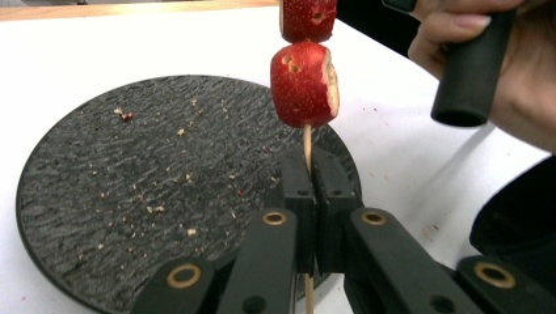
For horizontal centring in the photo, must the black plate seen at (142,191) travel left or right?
right
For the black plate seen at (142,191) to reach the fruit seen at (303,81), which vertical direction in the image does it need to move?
up
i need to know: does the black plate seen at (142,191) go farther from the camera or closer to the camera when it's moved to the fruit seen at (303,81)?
closer
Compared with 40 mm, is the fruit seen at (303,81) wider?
No
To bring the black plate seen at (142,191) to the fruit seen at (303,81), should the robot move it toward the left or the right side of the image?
right
